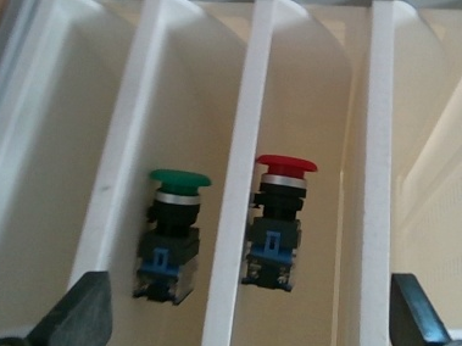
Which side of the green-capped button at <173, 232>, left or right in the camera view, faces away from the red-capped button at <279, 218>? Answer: left
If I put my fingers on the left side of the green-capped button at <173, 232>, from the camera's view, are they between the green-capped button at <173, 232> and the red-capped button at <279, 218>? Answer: no
